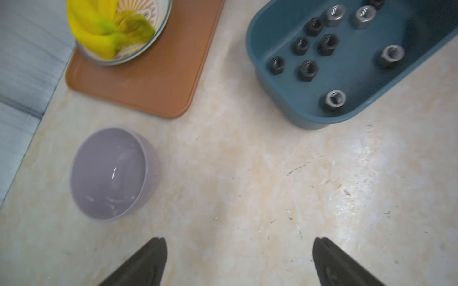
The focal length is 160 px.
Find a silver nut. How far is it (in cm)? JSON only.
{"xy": [365, 15], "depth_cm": 23.7}
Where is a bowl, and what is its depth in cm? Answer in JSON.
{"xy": [115, 166], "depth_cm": 24.1}
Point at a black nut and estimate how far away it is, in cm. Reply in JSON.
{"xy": [330, 41], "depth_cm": 23.6}
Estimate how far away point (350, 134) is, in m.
0.220
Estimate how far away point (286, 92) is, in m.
0.243
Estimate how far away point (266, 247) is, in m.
0.215
